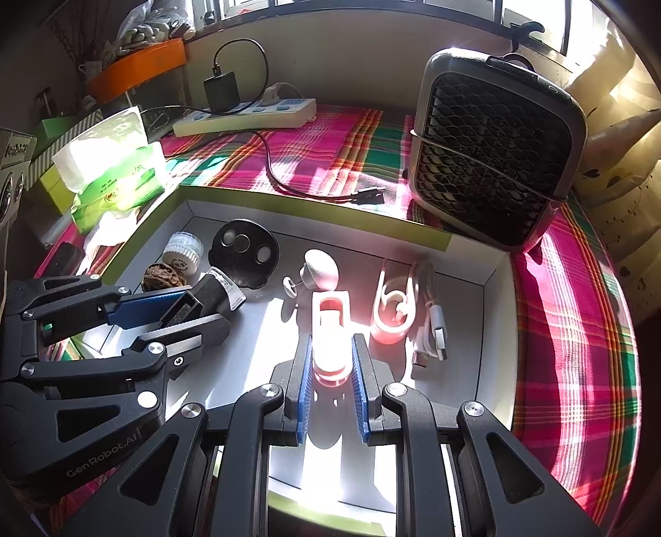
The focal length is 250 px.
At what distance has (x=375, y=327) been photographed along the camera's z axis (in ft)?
0.400

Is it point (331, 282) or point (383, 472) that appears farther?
point (331, 282)

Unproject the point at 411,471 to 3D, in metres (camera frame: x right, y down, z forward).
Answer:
(0.020, 0.046, 0.045)

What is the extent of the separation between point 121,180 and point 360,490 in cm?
34.7

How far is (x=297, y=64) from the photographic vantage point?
0.363 meters

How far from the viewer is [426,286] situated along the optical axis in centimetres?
13.7

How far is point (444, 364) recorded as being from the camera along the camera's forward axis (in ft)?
0.397

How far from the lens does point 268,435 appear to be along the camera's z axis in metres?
0.065

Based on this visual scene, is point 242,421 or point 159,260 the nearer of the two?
point 242,421

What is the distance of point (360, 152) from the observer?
256 millimetres

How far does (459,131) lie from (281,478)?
0.213m

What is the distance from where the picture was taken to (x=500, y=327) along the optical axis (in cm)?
10.9

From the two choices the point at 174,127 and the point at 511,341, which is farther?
the point at 174,127

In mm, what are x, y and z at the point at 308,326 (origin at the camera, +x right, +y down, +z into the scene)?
(-11, 28, 138)

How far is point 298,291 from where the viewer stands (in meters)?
0.151

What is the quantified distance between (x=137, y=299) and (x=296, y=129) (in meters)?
0.299

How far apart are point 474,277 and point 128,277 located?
0.788 ft

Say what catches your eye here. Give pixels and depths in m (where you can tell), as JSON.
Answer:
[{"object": "power strip", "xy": [247, 115], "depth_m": 0.303}, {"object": "white cable", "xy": [434, 326]}, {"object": "white mushroom-shaped knob", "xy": [319, 268], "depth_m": 0.133}, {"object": "small heater", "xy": [495, 149], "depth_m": 0.113}, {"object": "plaid cloth", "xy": [578, 313]}]
